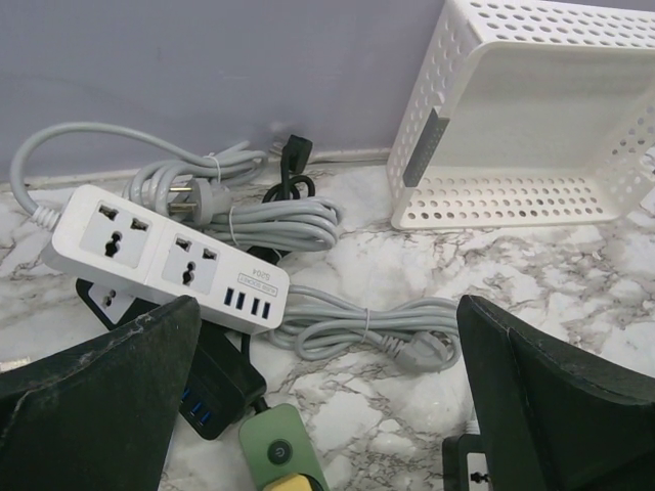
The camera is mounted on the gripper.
What depth would a depth sensor at the camera report for the white power strip seen at column 170, row 256?
A) 17 cm
B) 30 cm
Answer: B)
Looking at this photo, is the white perforated basket seen at column 569, row 113 or the surface at column 38, row 232 farther from where the picture was taken?
A) the white perforated basket seen at column 569, row 113
B) the surface at column 38, row 232
Answer: A)
Camera-to-surface at column 205, row 423 range?
A) 31 cm
B) 17 cm
C) 9 cm
Answer: A)
How far from the camera would you say the surface at column 125, row 95 is?
A) 74 cm
B) 37 cm
C) 18 cm
Answer: B)
Quick one: depth of the surface at column 229, row 392?
A) 7 cm
B) 30 cm
C) 3 cm
D) 14 cm
Answer: B)
Estimate depth: the surface at column 251, row 209.
A) 22 cm
B) 35 cm
C) 14 cm
Answer: B)
If I'm looking through this camera, how far away is the surface at column 434, row 328?
A) 37 cm
B) 65 cm
Answer: A)
